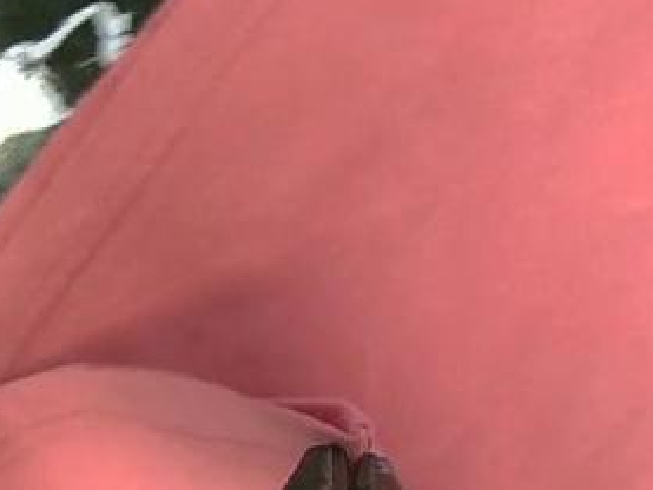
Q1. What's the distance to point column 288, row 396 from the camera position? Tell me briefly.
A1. About 26.8 centimetres.

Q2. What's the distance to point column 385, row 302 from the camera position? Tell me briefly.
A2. About 27.1 centimetres.

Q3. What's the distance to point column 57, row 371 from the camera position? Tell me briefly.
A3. About 25.0 centimetres.

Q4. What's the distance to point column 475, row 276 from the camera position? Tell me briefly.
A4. About 27.6 centimetres.

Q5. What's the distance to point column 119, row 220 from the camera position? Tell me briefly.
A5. About 25.5 centimetres.

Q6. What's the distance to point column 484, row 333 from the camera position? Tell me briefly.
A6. About 27.8 centimetres.

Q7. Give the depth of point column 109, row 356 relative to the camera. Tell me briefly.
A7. Point column 109, row 356 sits about 25.7 centimetres away.

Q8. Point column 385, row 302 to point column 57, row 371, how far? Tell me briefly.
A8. approx 9.4 centimetres

